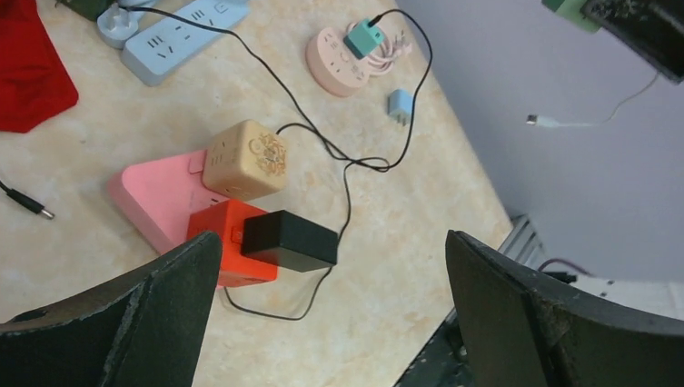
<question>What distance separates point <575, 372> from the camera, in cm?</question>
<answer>7.3 centimeters</answer>
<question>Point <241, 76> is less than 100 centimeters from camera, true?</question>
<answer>yep</answer>
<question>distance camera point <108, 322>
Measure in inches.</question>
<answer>2.9 inches</answer>
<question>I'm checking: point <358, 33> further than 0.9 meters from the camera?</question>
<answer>nope</answer>
